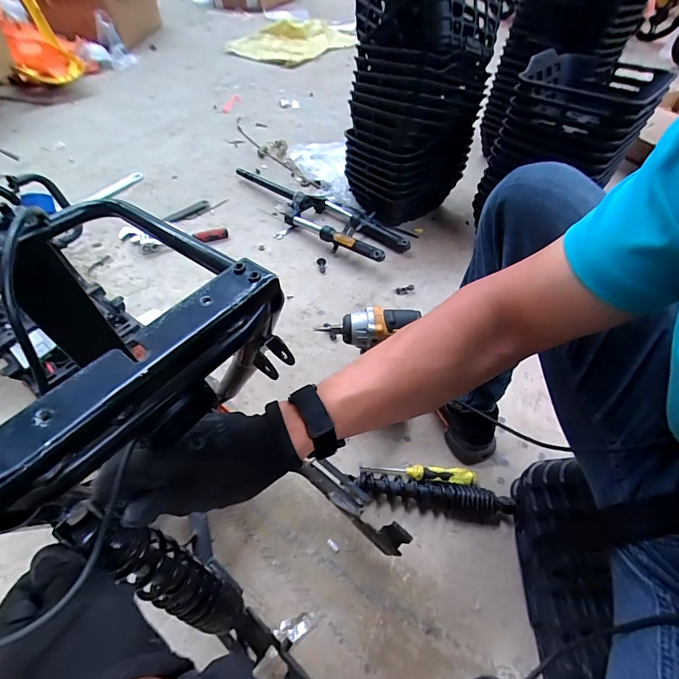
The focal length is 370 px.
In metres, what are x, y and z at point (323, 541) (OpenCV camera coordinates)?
(-0.026, 0.328, 0.593)

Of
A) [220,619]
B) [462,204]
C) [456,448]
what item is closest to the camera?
[220,619]

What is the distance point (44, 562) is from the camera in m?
0.236

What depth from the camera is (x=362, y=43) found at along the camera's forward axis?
3.144 ft

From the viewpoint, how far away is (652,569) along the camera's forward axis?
1.058ft

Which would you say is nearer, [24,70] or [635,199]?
[635,199]

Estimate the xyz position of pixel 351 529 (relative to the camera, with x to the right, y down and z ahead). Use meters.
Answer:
(0.020, 0.317, 0.610)

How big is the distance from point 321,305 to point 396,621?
2.173ft

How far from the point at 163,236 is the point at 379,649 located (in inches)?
23.71

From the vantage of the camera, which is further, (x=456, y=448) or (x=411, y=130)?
(x=411, y=130)

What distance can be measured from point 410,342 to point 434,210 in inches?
40.54

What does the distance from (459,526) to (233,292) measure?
0.574 metres

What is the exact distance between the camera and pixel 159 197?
1287mm

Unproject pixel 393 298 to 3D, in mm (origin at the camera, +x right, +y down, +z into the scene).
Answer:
(143, -109, 977)

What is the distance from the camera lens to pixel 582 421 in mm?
400

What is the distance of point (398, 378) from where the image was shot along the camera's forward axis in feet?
1.034

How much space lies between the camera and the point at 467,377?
0.333 m

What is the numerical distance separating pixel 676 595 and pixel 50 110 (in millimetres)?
2649

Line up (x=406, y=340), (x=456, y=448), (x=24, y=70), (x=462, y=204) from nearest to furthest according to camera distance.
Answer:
(x=406, y=340), (x=456, y=448), (x=462, y=204), (x=24, y=70)

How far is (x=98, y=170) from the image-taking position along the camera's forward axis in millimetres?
1371

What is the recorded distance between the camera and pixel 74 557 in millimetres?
241

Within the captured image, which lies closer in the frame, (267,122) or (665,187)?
(665,187)

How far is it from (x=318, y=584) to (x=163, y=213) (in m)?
1.169
